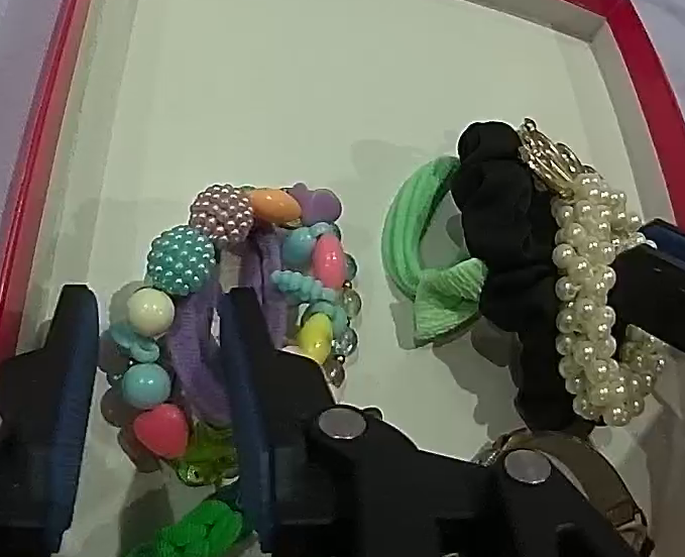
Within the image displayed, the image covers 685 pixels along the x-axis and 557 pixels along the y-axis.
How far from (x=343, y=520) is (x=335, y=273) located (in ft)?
0.220

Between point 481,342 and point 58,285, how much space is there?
4.37 inches

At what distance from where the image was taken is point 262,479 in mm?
80

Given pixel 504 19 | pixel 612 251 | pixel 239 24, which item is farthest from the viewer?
pixel 504 19

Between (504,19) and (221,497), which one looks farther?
(504,19)

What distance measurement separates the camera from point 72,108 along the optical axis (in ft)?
0.455

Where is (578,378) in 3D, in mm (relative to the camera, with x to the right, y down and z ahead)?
(59, 26, 146)

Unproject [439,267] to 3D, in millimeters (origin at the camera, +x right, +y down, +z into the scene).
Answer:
(27, -2, 171)

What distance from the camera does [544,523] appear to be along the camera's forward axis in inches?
2.82

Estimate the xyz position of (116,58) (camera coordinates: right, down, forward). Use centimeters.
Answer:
(-5.9, -5.8, 15.0)

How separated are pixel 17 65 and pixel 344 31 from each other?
0.337 feet

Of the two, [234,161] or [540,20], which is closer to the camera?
[234,161]

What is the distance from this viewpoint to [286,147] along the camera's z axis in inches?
6.47

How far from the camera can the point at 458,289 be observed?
15.6 cm

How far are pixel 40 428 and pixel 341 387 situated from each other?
0.266 ft

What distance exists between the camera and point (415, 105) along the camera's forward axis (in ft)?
0.623

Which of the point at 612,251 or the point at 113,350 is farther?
the point at 612,251

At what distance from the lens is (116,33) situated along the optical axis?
152 millimetres

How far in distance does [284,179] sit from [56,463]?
0.102m

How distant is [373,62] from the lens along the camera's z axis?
18.9 centimetres

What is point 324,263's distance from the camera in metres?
0.134

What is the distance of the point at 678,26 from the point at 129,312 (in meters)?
0.311

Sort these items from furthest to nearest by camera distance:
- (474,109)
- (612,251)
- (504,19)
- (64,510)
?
(504,19) > (474,109) > (612,251) > (64,510)
